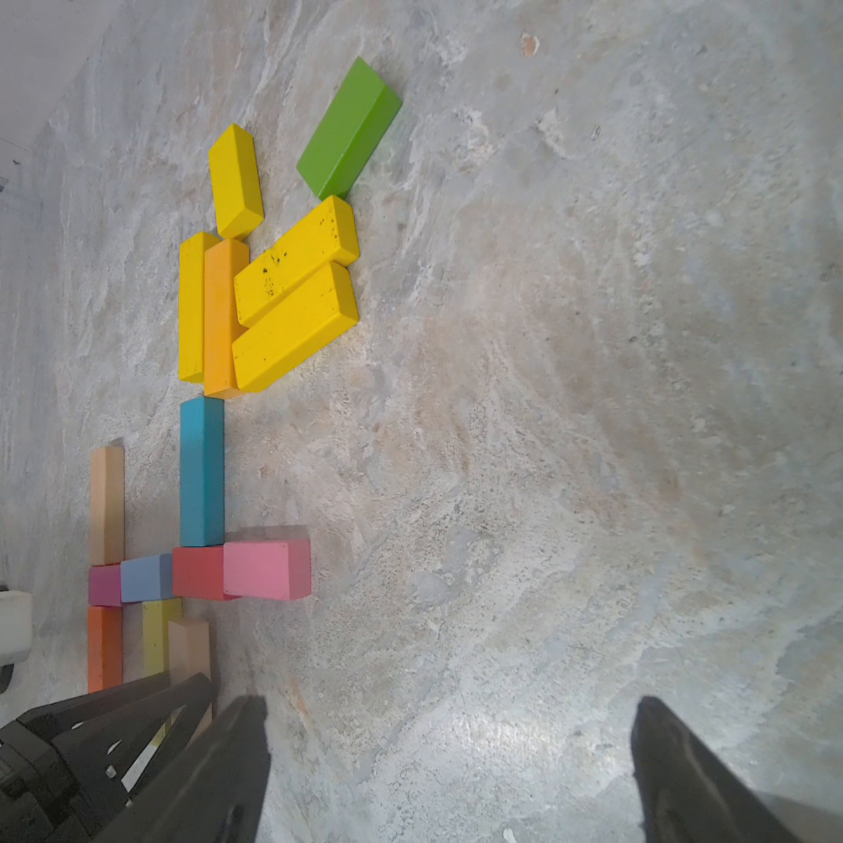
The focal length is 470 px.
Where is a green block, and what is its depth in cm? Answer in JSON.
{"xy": [362, 109], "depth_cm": 23.5}
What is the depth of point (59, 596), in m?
0.462
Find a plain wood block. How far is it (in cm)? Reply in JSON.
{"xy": [109, 458], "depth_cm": 39.0}
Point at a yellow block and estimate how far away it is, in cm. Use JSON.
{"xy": [320, 241], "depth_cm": 24.9}
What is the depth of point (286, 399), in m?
0.282
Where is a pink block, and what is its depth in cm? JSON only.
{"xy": [269, 572], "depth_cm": 25.7}
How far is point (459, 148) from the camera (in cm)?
21.8
